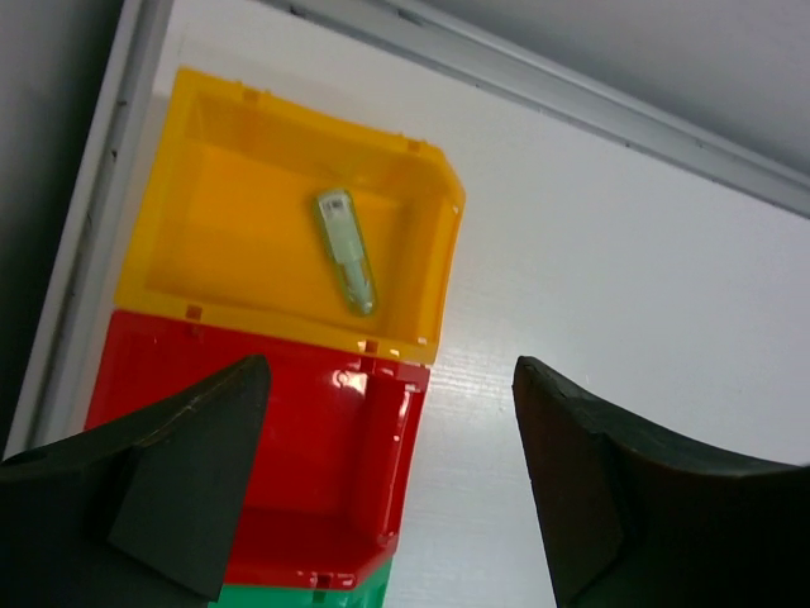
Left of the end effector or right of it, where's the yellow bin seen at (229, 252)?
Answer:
Left
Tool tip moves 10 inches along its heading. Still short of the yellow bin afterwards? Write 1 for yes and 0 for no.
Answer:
0
